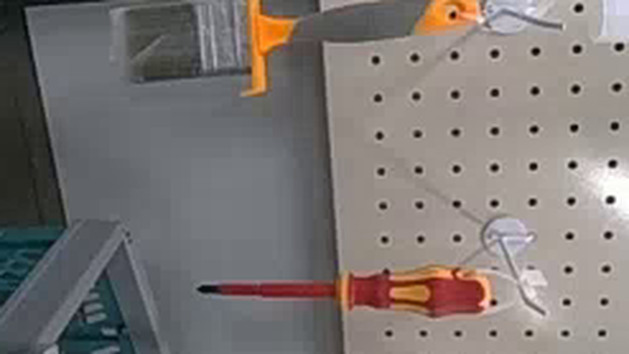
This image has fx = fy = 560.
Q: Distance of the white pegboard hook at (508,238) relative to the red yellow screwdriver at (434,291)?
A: 109 millimeters
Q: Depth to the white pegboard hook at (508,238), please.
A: 436 millimeters
